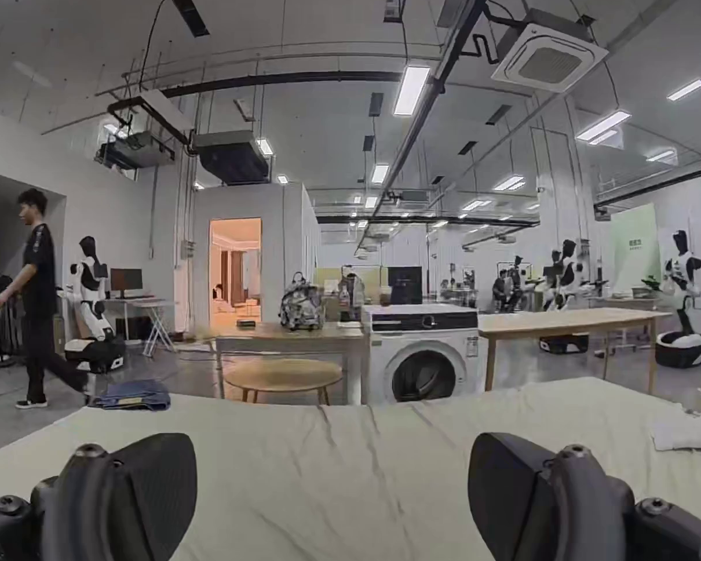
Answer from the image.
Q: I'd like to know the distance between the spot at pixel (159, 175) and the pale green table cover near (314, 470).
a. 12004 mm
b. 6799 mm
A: b
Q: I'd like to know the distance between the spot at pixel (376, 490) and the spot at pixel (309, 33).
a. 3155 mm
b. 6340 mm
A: b
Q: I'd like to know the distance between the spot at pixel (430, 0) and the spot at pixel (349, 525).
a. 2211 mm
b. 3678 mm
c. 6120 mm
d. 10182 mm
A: c
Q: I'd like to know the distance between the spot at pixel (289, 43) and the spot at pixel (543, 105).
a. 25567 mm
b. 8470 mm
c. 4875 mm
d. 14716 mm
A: c
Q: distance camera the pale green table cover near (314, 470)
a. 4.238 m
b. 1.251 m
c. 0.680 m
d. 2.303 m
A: c
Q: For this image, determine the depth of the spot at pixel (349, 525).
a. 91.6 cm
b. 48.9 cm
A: b
